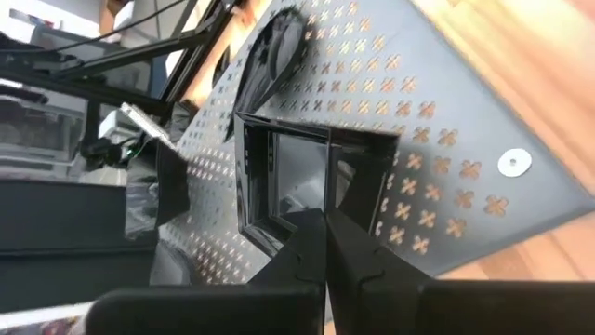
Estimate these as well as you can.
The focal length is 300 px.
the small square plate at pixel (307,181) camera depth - 13.5 cm
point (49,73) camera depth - 55.4 cm
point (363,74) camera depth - 15.0 cm
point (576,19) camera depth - 20.0 cm
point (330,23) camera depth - 17.2 cm
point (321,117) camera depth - 17.2 cm
